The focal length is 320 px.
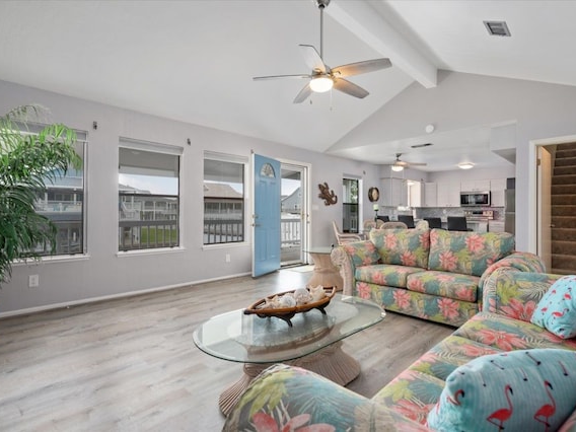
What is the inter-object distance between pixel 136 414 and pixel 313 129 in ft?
17.0

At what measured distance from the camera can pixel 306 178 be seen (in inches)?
266

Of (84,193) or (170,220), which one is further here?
(170,220)

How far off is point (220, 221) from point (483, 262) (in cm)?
379

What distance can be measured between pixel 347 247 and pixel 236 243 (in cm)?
229

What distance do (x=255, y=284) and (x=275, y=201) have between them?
1.69 metres

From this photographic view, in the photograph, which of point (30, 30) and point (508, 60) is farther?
point (508, 60)

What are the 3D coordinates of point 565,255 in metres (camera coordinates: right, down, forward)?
(4.36, 0.61, 5.18)

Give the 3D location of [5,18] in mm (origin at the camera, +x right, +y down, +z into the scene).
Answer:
(-2420, -1690, 2696)

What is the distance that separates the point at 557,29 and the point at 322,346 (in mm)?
3260

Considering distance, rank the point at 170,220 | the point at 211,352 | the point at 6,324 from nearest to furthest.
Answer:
the point at 211,352
the point at 6,324
the point at 170,220

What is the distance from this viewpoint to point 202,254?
4991 millimetres

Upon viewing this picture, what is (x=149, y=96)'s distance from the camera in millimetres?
4046

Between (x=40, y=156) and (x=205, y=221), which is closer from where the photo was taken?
(x=40, y=156)

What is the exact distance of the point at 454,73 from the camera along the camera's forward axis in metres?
5.06

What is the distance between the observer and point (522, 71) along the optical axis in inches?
164

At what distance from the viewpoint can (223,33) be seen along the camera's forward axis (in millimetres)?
3456

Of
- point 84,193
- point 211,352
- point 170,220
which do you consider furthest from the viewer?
point 170,220

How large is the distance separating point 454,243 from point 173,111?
3.92 metres

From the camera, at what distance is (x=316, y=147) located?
6.70 metres

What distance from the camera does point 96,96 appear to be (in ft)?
12.5

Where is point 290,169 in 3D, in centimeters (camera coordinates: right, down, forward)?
(5, -99, 688)

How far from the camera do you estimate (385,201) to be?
8.91 metres
